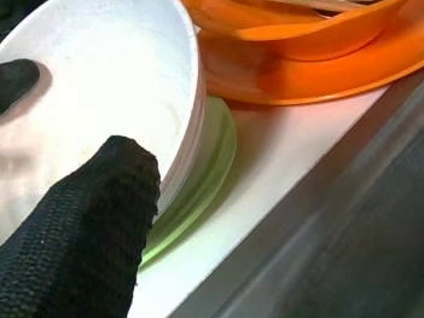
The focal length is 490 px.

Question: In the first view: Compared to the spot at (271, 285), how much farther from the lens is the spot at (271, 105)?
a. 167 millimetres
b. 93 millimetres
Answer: b.

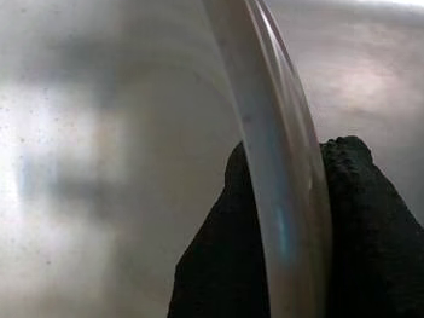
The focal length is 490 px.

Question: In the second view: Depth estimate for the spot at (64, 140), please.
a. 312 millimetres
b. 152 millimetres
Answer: b.

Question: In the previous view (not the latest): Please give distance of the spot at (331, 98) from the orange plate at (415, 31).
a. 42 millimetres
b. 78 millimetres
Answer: b.

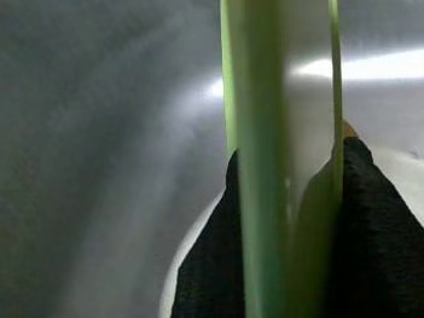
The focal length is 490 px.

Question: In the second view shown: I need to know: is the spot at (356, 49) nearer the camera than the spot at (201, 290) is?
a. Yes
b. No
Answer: b.

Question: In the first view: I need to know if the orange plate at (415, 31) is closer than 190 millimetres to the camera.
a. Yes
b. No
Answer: b.

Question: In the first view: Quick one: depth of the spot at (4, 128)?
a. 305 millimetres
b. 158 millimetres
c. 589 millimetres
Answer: a.

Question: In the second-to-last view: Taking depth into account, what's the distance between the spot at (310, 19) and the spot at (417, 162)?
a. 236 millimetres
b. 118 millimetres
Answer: b.

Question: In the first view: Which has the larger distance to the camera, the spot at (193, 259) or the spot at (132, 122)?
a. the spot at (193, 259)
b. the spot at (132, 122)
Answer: b.

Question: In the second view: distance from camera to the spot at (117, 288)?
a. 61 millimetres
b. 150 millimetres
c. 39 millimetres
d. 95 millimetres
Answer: b.

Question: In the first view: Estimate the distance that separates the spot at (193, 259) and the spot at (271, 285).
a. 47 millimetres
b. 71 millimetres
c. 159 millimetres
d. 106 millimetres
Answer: a.

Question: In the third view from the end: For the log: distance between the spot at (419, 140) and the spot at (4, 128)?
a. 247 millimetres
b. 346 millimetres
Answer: a.

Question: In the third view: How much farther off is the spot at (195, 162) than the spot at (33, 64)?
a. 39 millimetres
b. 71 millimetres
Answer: b.

